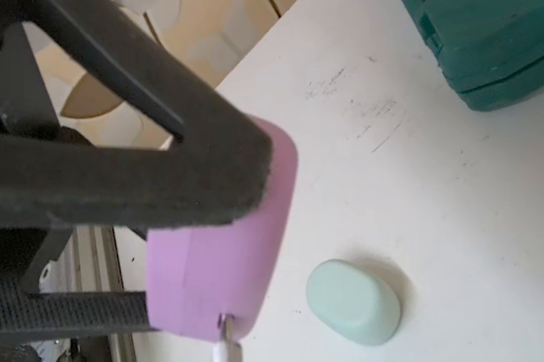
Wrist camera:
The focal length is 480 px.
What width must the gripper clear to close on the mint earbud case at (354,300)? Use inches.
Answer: About 1.5 in, judging by the image.
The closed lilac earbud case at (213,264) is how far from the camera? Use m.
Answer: The camera is 0.095 m from the closed lilac earbud case at (213,264).
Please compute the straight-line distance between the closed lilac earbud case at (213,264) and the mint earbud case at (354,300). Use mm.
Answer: Straight line: 210 mm.
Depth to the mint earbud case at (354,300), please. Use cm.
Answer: Looks like 28.3 cm.
